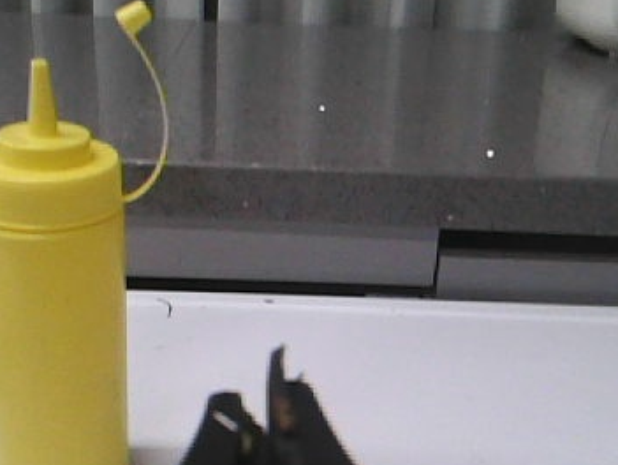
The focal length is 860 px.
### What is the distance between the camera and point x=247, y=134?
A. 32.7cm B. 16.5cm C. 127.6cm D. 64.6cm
D

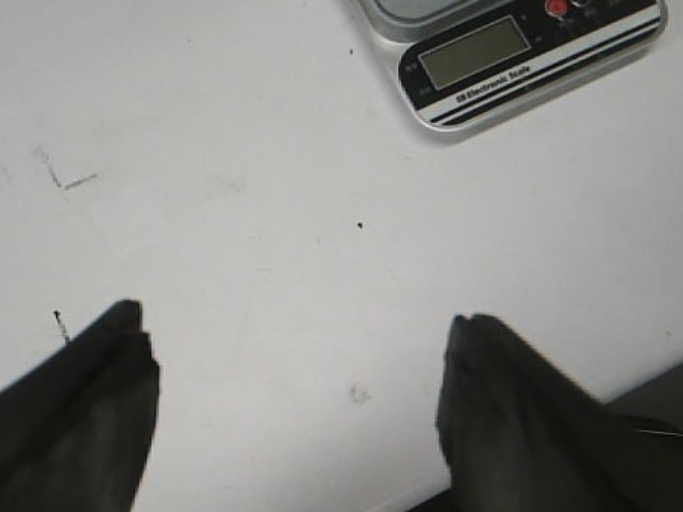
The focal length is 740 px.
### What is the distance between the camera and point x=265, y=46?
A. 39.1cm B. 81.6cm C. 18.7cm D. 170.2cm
A

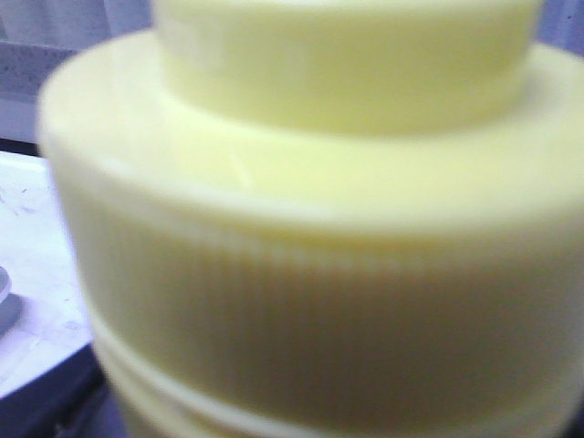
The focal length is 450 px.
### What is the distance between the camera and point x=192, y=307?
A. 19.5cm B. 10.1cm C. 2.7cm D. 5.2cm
B

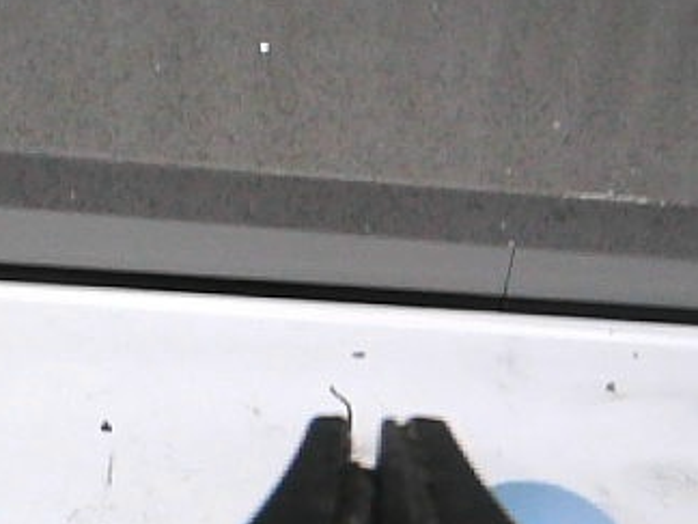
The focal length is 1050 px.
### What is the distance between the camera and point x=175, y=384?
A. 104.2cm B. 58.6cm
B

